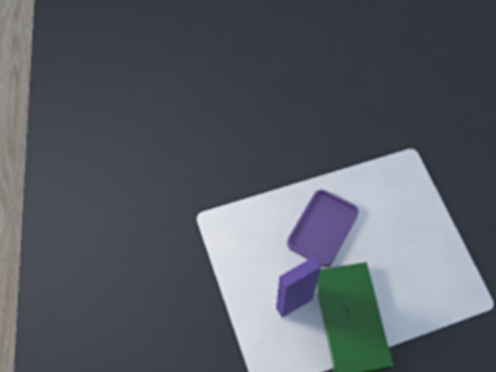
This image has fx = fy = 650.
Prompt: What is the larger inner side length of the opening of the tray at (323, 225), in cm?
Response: 11

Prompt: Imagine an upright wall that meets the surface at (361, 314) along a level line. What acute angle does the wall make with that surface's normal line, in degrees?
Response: 0

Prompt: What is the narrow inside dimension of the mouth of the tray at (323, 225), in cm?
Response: 7

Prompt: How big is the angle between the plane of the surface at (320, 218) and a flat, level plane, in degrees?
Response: 0

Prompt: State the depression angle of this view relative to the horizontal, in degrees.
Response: 63

